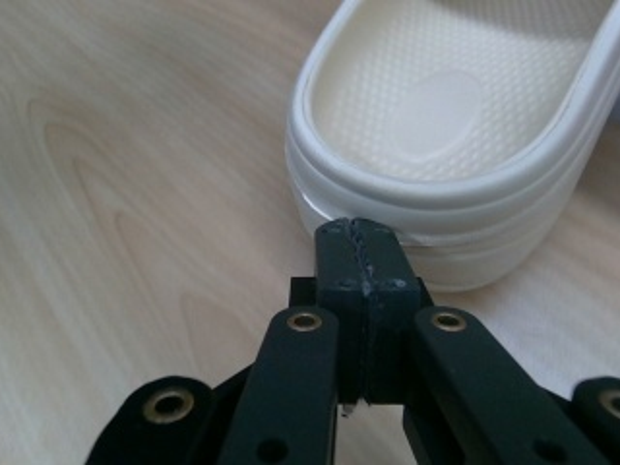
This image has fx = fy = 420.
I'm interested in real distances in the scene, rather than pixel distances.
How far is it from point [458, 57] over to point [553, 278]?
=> Around 0.091 m.
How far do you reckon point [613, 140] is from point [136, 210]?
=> Around 0.207 m.
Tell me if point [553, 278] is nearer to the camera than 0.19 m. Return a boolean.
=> True
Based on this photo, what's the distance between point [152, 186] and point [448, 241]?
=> Around 0.148 m.
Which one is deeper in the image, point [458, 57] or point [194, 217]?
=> Point [194, 217].
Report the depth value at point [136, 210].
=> Around 0.199 m.
